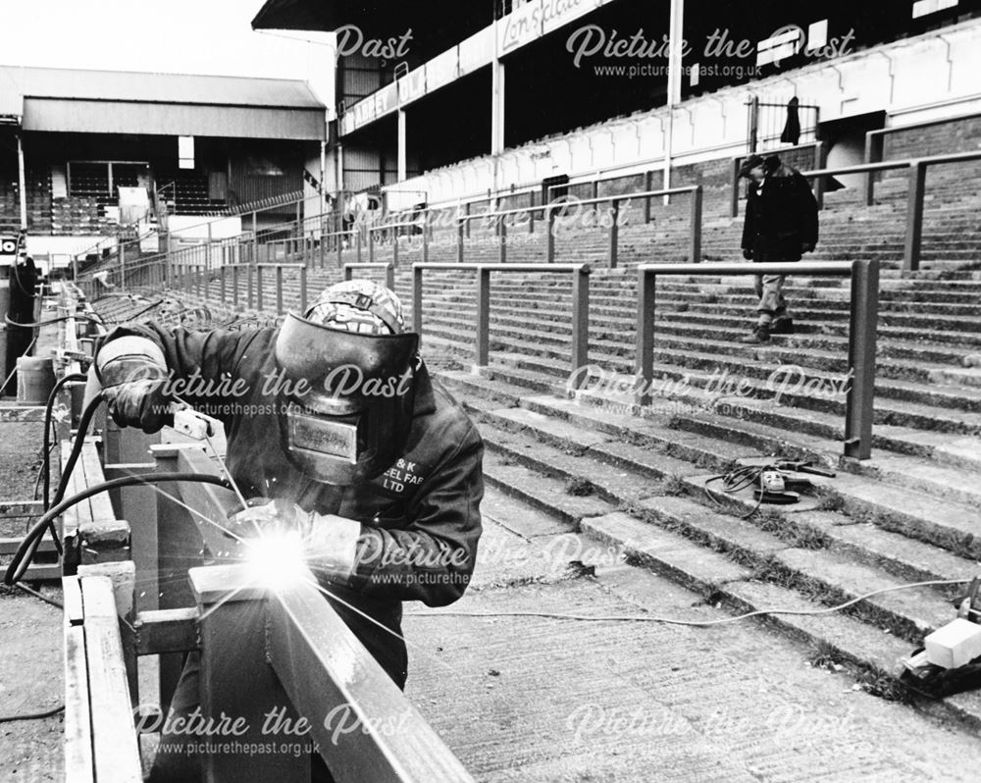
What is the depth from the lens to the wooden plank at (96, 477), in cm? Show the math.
Edges: (85, 442), (105, 521)
Real size across the line of sight ~ 27.5 cm
Size in pixels = sqrt((105 - 85)**2 + (521 - 442)**2) = 81 px
Focal length ~ 1030 px
Depth = focal length * real size / size in pixels = 1030 * 27.5 / 81 = 349.7 cm
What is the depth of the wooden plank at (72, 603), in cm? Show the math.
Edges: (71, 576), (74, 624)
Real size across the line of sight ~ 9.3 cm
Size in pixels = sqrt((74 - 71)**2 + (624 - 576)**2) = 48 px
Depth = focal length * real size / size in pixels = 1030 * 9.3 / 48 = 199.6 cm
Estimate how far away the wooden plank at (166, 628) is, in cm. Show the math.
Edges: (134, 629), (199, 629)
Real size across the line of sight ~ 12.4 cm
Size in pixels = 199 - 134 = 65 px
Depth = focal length * real size / size in pixels = 1030 * 12.4 / 65 = 196.5 cm
